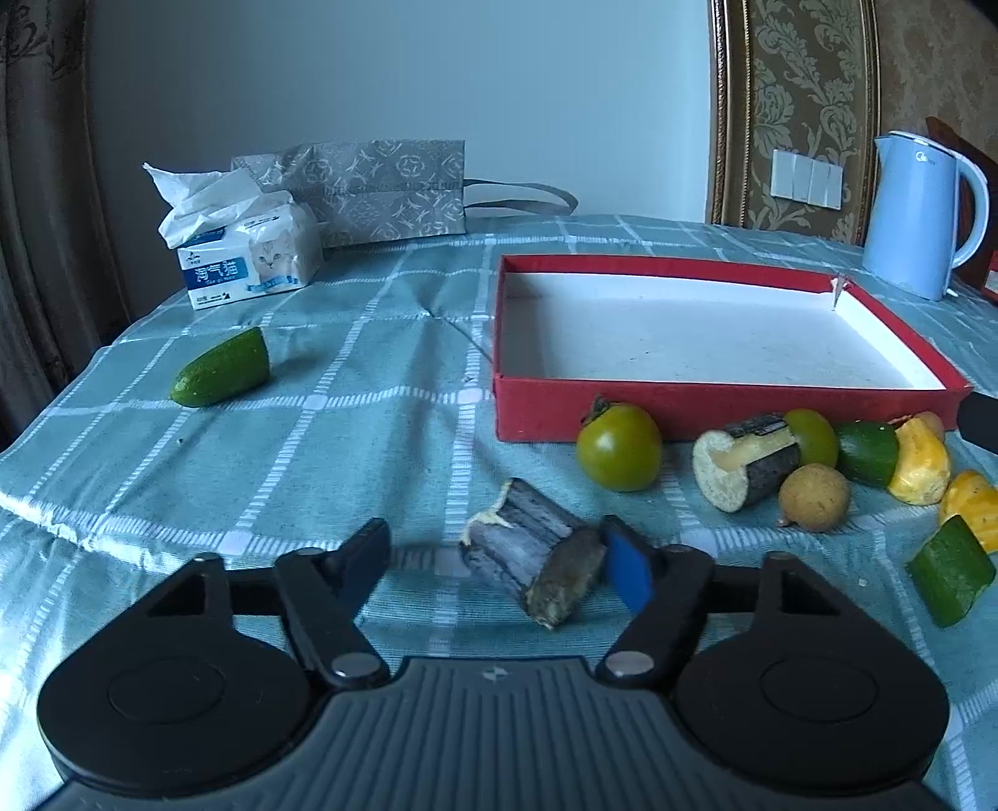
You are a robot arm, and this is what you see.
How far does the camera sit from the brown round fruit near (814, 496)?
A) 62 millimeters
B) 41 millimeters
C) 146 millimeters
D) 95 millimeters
C
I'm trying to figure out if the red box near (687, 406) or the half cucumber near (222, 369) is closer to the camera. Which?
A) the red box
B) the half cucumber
A
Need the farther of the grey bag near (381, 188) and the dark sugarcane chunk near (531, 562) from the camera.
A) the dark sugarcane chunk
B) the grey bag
B
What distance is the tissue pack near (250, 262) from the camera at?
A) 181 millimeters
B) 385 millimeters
B
